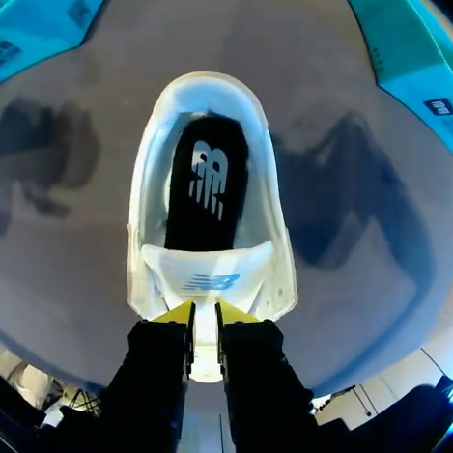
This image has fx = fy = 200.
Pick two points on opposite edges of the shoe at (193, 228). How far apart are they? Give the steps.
True size ≈ 9.0 cm
Endpoints: (129, 240), (282, 213)
Apparent size = √((282 - 129)² + (240 - 213)²) = 155 px
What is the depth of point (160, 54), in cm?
15.6
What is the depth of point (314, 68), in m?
0.16
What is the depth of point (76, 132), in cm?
17.4
